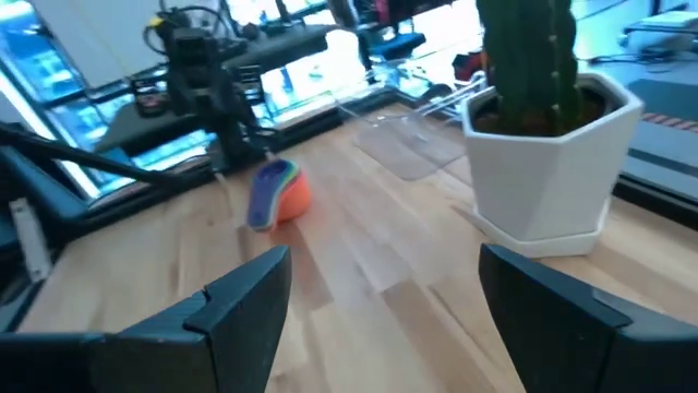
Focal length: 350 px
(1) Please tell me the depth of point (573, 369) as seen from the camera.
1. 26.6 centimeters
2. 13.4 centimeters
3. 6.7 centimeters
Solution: 3.
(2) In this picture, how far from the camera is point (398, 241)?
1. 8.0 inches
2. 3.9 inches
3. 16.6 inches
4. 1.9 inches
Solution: 3.
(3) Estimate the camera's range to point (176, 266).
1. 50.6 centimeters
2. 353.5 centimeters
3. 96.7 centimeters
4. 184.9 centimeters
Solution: 1.
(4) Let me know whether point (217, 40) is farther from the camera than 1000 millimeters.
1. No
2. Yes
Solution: 1.
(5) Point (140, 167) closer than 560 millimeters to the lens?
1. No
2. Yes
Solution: 1.
